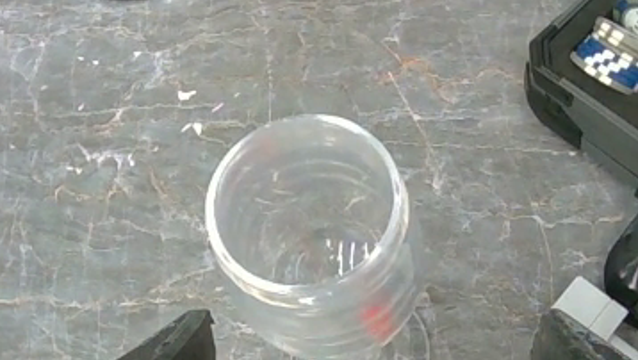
Question: What's the depth to point [426, 29]? Tell me briefly.
Answer: Estimated at 47.0cm.

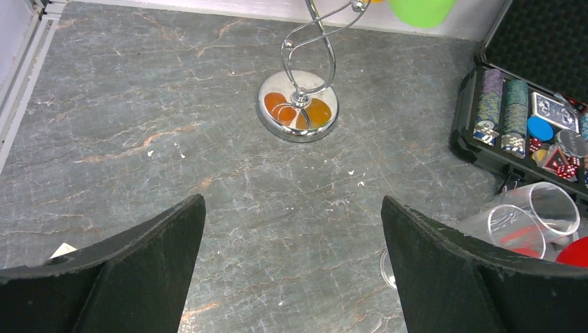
Question: What's the depth to point [68, 209]? Tell me briefly.
Answer: Estimated at 39.6cm.

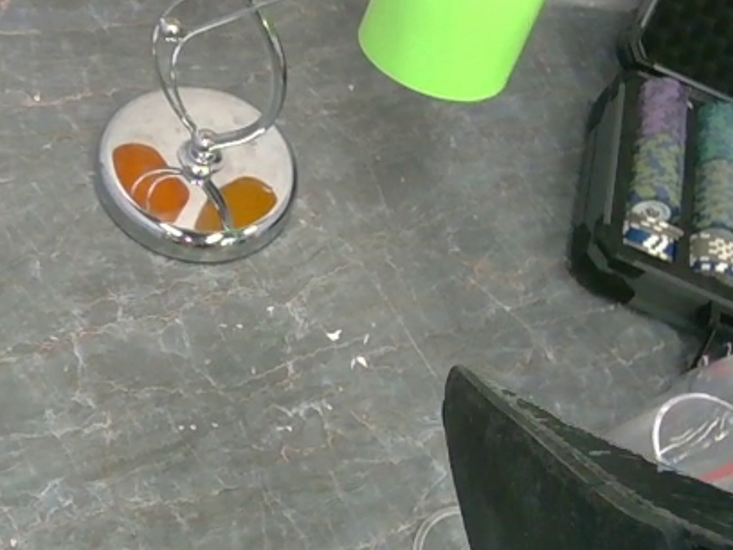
Question: What's the depth to point [524, 13]? Tell me briefly.
Answer: Estimated at 39.2cm.

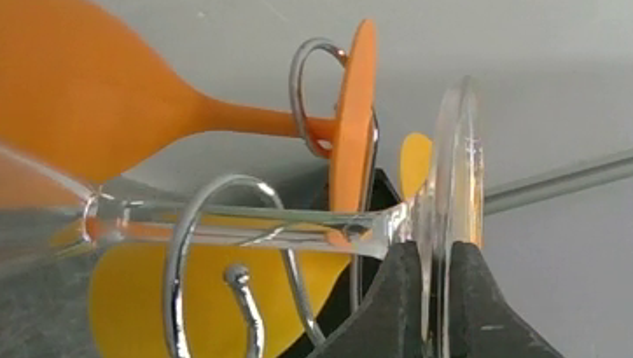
Question: What's the depth to point [37, 154]? Tell me briefly.
Answer: Estimated at 23.7cm.

